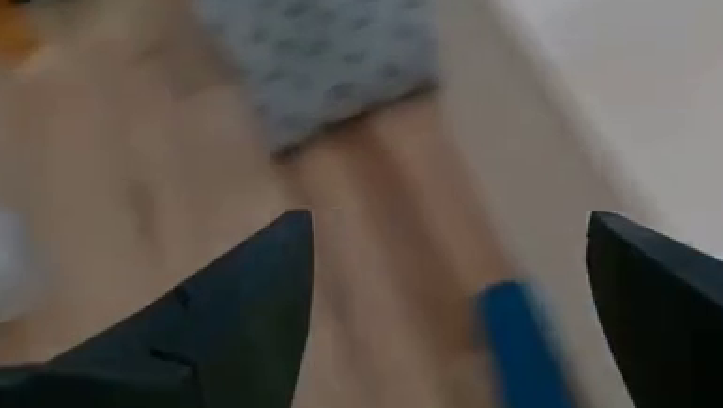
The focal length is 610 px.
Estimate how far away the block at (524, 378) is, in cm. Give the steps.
Real span ≈ 4.1 cm
Opposite edges: (496, 386), (565, 367)
Apparent span = √((565 − 496)² + (386 − 367)²) = 72 px
Depth = focal length × real span / apparent span = 610 × 4.1 / 72 = 34.7 cm
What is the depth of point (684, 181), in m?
0.418
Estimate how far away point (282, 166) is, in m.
0.446
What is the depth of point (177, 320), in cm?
6.6
